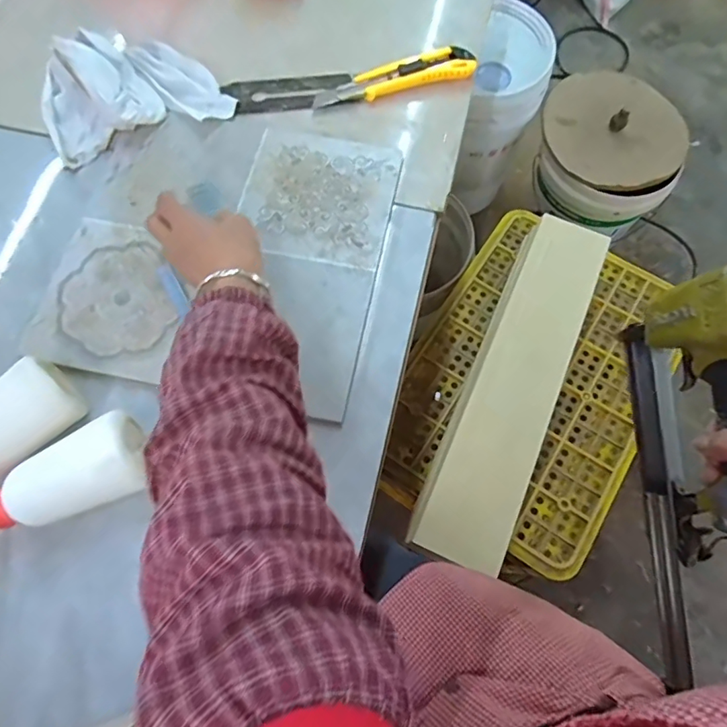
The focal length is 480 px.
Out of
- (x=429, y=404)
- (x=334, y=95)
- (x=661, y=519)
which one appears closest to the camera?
(x=661, y=519)

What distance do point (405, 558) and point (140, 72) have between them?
0.620 m

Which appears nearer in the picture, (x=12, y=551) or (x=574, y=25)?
(x=12, y=551)

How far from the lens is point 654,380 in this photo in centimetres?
44.6

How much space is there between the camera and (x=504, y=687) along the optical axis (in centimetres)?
41.9

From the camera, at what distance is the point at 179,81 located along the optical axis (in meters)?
0.539

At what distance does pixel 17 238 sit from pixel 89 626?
1.242ft

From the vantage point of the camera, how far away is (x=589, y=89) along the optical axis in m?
1.034

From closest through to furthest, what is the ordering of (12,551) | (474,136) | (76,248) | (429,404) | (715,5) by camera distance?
(12,551) → (76,248) → (429,404) → (474,136) → (715,5)

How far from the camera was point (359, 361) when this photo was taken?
436 millimetres

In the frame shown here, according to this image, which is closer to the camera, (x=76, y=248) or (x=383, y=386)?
(x=383, y=386)

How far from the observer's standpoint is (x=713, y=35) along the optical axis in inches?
60.83

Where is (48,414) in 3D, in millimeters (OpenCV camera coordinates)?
(-245, 40, 372)

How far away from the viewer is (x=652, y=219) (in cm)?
132.7

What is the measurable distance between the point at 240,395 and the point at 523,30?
1.124m

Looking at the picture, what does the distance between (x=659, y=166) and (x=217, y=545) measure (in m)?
1.221

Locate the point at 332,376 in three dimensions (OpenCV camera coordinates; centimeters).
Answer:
(-2.8, 1.2, 42.9)

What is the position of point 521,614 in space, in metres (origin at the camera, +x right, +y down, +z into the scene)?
(0.157, 0.250, 0.475)

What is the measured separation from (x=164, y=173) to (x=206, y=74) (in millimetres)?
146

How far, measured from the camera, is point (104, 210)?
48.5cm

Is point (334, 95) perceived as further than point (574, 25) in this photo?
No

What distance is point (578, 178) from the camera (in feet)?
3.309

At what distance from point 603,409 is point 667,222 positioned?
80.5 centimetres
